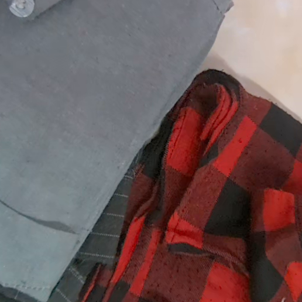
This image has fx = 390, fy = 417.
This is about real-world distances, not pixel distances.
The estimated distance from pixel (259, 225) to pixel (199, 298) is 6.1 centimetres.
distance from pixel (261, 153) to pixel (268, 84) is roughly 5.3 centimetres
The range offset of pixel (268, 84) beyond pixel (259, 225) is 4.1 centimetres.
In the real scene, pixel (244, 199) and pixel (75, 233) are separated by 11.9 centimetres, point to point.
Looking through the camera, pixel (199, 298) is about 26.3 centimetres away.
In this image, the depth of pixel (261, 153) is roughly 27.0 centimetres.
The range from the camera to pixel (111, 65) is 21.3 centimetres.
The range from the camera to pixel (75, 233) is 21.9 centimetres.
